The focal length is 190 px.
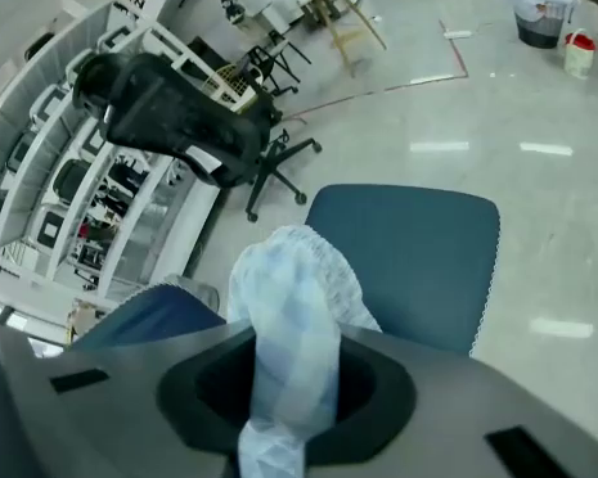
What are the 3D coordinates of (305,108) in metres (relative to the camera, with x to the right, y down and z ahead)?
(0.065, -1.129, 1.462)

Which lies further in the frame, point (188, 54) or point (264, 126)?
point (188, 54)

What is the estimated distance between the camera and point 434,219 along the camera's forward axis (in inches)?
11.68

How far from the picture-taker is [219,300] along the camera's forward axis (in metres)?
1.21

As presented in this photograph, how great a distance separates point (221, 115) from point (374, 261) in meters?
0.72

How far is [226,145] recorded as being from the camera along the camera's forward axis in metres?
0.73

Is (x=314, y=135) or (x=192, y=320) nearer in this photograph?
(x=192, y=320)

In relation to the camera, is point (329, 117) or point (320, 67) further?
point (320, 67)

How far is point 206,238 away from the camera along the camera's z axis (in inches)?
62.66

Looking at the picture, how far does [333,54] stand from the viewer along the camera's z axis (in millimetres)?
1631

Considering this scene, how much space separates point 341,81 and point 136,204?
75.94 inches

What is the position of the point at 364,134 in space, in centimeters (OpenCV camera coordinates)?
(38.4, -59.7, 99.3)

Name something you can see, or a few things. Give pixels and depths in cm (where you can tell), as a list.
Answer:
- black office chair (180,120): 56.7 cm
- shirt (292,312)

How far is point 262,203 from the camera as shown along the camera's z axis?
128.8cm

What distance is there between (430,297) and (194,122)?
86.2 cm

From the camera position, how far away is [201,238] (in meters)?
1.65

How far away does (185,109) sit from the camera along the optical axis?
1.765ft

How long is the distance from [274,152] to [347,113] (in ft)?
1.86
